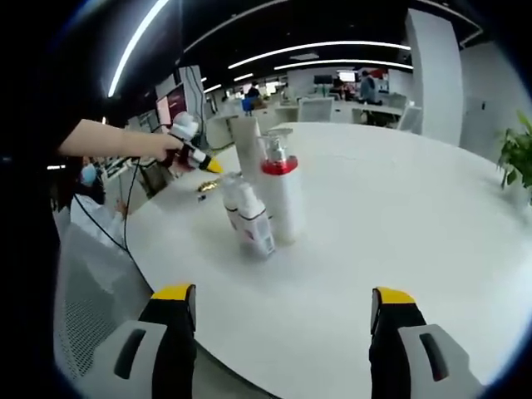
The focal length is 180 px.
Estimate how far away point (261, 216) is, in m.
0.21
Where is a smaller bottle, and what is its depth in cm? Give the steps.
Position in the image: (258, 238)
Edge pixels: (240, 223), (267, 216)
Span in pixels = sqrt((267 - 240)**2 + (223 - 216)**2) = 28 px
Physical span ~ 3.5 cm
Depth = focal length * physical span / span in pixels = 180 * 3.5 / 28 = 22.5 cm
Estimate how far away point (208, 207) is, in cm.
39.5
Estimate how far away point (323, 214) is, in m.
0.31
